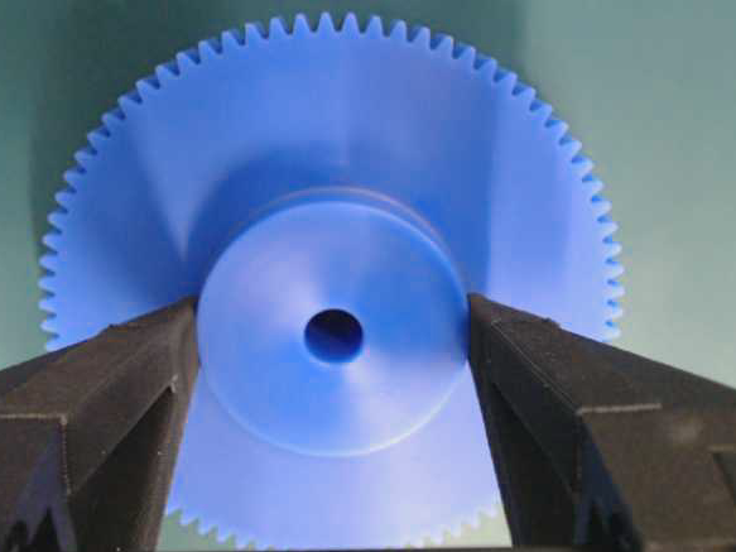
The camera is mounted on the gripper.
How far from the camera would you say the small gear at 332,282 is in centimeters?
15.6 cm
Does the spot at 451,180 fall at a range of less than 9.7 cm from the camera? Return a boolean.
false
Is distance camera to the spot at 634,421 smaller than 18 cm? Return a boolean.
true
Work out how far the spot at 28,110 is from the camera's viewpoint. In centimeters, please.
17.5 cm
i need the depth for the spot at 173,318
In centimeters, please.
14.9 cm
